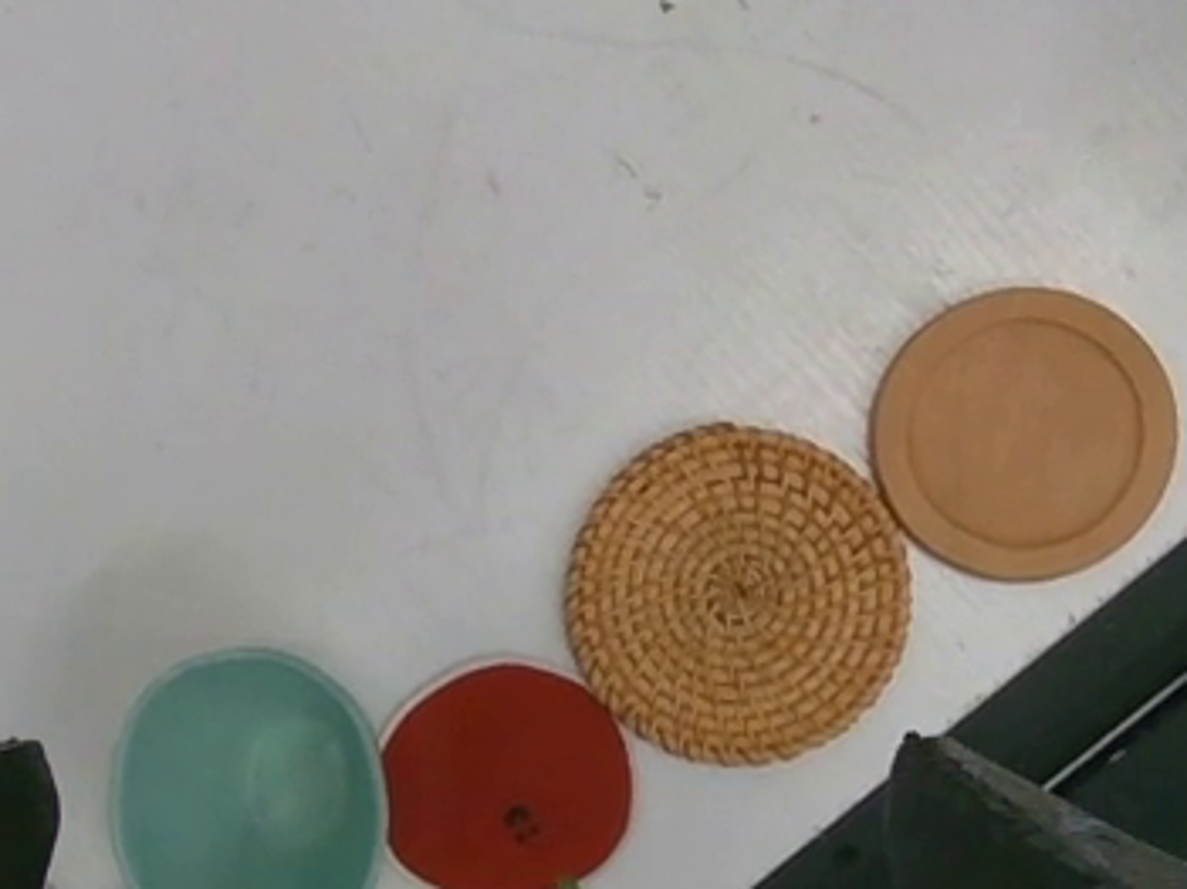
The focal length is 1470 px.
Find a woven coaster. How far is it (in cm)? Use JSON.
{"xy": [738, 593], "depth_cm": 46.7}
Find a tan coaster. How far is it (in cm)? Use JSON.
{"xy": [1022, 427], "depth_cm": 45.1}
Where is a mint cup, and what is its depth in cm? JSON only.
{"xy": [245, 802], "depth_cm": 49.1}
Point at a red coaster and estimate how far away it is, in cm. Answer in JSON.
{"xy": [508, 785], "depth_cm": 48.4}
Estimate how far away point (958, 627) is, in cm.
46.1
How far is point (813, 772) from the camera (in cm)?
47.0
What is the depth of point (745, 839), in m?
0.474
